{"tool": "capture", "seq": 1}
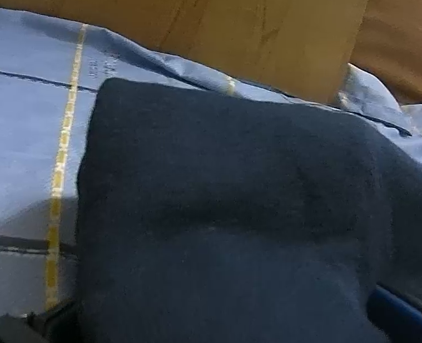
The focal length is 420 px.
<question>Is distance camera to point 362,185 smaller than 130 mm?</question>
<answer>No.</answer>
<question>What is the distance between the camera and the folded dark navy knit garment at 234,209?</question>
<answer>Approx. 134 mm.</answer>
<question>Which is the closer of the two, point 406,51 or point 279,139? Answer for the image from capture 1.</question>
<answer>Point 279,139.</answer>
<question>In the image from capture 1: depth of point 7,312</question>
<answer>Approx. 141 mm.</answer>
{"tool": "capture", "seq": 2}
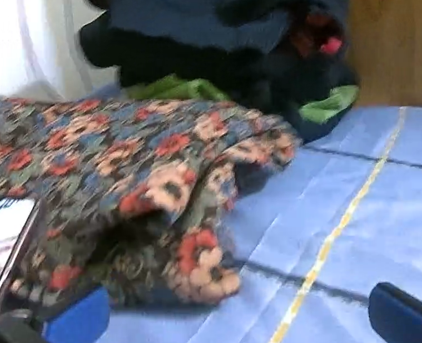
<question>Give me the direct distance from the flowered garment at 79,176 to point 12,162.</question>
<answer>Approx. 76 mm.</answer>
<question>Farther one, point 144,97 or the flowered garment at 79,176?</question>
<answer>Point 144,97.</answer>
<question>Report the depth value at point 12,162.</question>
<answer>Approx. 284 mm.</answer>
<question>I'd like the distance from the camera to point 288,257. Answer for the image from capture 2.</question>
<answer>Approx. 232 mm.</answer>
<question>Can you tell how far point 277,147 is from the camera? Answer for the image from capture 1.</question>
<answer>Approx. 155 mm.</answer>
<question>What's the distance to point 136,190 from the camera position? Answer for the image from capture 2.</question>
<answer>Approx. 201 mm.</answer>
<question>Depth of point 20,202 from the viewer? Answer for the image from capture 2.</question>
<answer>Approx. 243 mm.</answer>
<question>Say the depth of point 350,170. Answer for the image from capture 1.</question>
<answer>Approx. 160 mm.</answer>
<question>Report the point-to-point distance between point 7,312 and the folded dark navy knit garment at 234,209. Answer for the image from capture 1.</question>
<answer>Approx. 96 mm.</answer>
